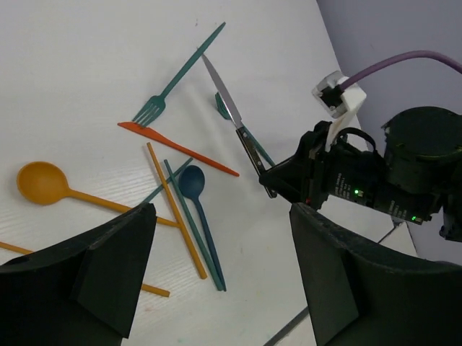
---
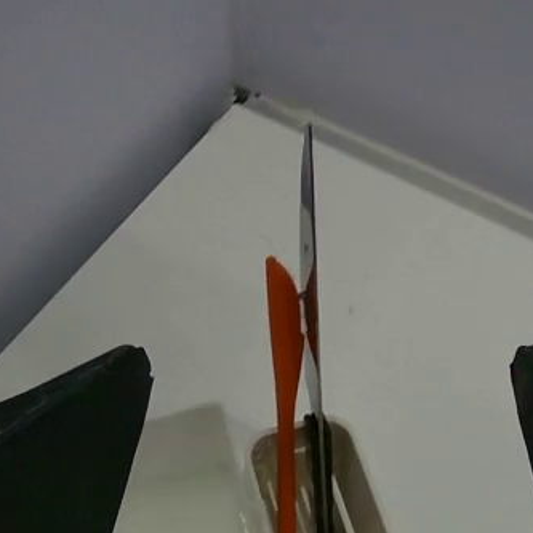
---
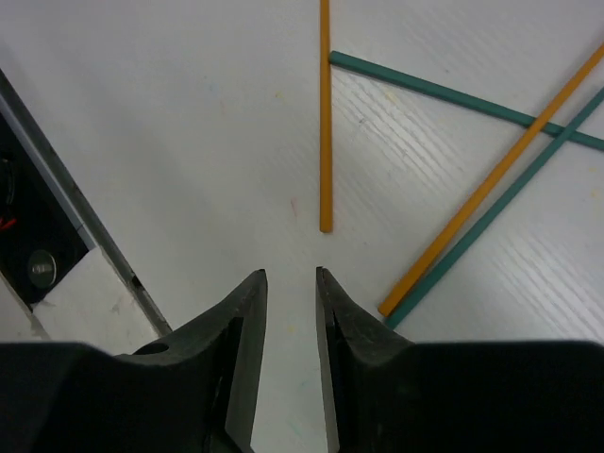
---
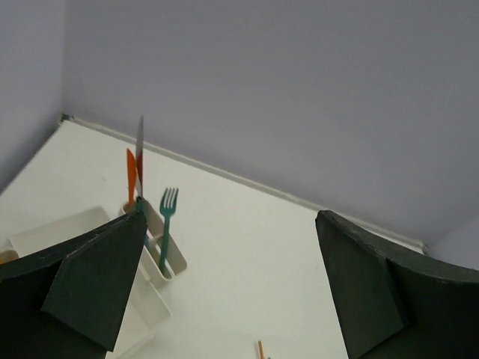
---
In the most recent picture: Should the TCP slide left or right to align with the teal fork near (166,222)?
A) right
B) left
B

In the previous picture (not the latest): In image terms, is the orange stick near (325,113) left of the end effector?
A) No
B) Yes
A

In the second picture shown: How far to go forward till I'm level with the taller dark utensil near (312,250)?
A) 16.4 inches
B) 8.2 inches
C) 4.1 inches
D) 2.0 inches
D

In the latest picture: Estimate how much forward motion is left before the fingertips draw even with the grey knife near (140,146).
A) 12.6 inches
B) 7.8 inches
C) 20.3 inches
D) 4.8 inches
B

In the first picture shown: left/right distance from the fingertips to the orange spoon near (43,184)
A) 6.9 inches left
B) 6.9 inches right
A

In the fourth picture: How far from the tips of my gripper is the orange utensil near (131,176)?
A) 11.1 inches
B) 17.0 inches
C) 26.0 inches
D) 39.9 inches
A

